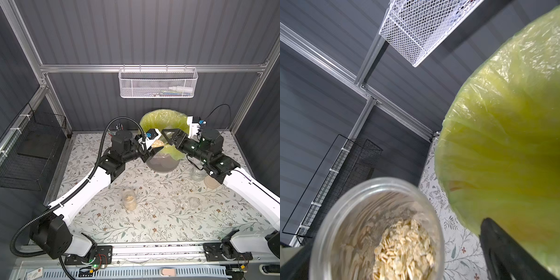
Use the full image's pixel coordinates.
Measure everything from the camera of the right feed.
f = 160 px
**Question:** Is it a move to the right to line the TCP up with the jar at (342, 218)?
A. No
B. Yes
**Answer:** A

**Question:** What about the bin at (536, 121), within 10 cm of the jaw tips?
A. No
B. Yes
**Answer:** A

